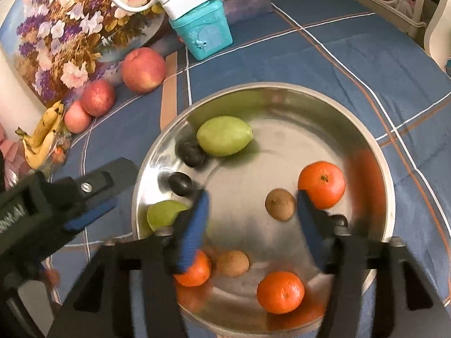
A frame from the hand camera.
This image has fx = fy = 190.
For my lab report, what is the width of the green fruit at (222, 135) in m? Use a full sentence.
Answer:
Width-wise, the green fruit at (222, 135) comes in at 0.051 m.
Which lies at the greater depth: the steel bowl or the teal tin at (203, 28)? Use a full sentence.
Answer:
Measured from the camera, the farther of the steel bowl and the teal tin at (203, 28) is the teal tin.
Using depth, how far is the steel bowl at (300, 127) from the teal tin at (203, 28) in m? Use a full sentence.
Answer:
The estimated distance from the teal tin at (203, 28) to the steel bowl at (300, 127) is 0.200 m.
